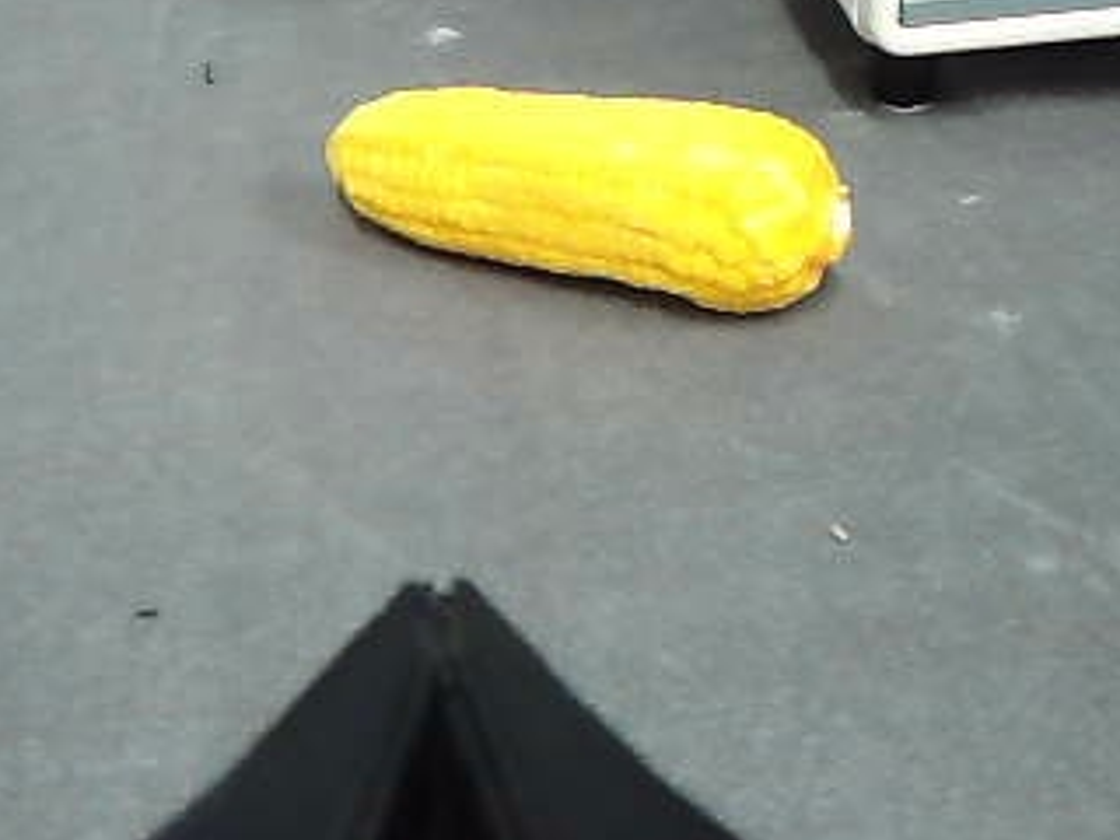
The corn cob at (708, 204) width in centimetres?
4.1 centimeters
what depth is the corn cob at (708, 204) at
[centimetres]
34.4 centimeters
